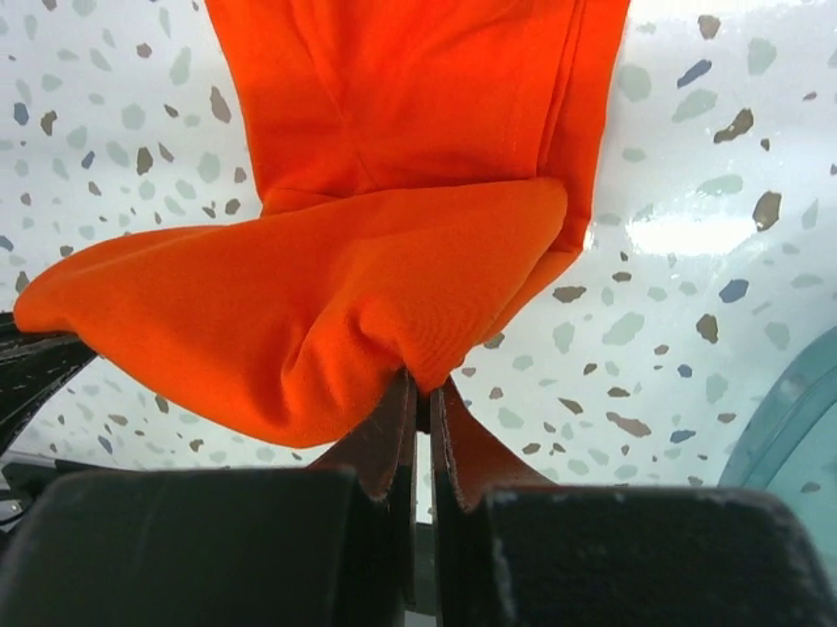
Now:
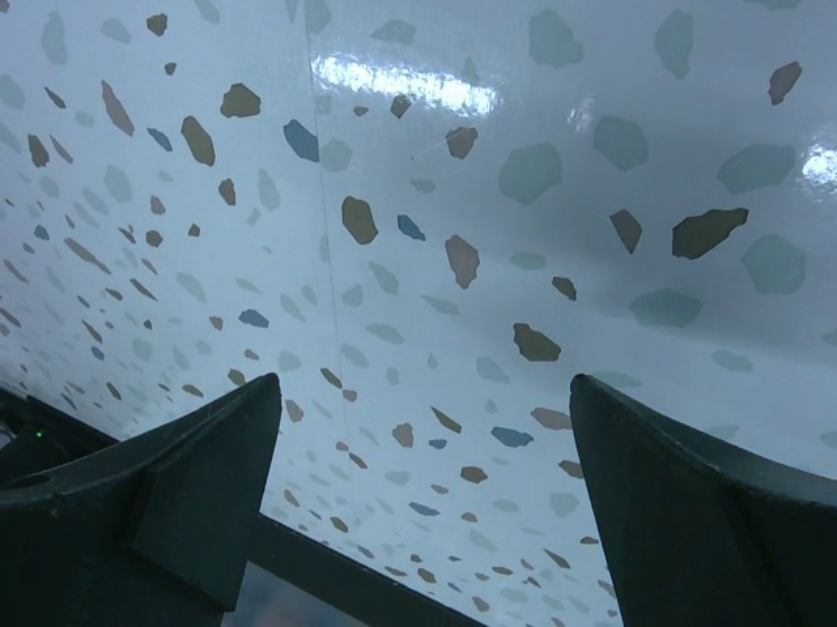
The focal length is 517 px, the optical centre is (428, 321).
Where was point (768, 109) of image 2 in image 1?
out of view
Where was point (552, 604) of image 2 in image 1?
[578, 469]
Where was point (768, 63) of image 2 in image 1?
out of view
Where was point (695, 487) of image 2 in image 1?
on the gripper
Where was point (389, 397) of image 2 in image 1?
hidden
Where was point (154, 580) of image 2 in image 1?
on the gripper
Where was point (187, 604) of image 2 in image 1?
on the gripper
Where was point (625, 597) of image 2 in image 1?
on the gripper
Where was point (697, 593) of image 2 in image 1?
on the gripper
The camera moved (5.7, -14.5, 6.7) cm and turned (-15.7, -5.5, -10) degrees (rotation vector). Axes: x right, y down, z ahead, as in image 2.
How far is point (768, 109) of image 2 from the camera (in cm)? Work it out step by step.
Same point in image 1: out of view, so can't triangulate
Estimated depth ≈ 11.4 cm
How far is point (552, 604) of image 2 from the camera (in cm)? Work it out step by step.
Same point in image 1: (578, 469)
Lens distortion: small
Without the rotation = (578, 469) rotated by (15.7, 5.5, 10) degrees = (609, 354)
Disparity in y = 354 − 604 = -250 px
Pixels from centre = 354 − 321 = 33 px
Depth = (focal length × move down − pixels from centre × move ahead) / disparity = (517 × (-14.5) − 33 × 6.7) / (-250) = (-7496.5 − 221.1) / (-250) = -7717.6 / (-250) = 30.9 cm
